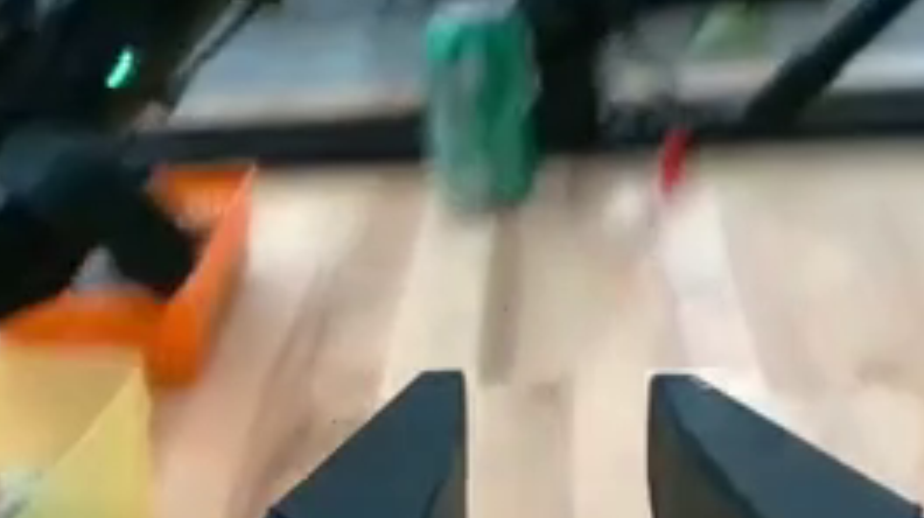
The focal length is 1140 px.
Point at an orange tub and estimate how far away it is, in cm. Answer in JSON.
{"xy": [180, 334], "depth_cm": 53.5}
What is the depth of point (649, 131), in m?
0.783
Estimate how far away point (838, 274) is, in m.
0.593
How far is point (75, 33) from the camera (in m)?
0.374
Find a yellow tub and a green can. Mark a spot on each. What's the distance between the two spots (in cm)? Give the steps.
Yellow tub: pixel (15, 407), depth ≈ 46.2 cm
Green can: pixel (484, 78), depth ≈ 67.4 cm
Difference across the image ≈ 25.4 cm
Depth difference = 67.4 − 46.2 = 21.2 cm
Total distance = √(difference across the image² + depth difference²) = √(25.4² + 21.2²) = 33.1 cm
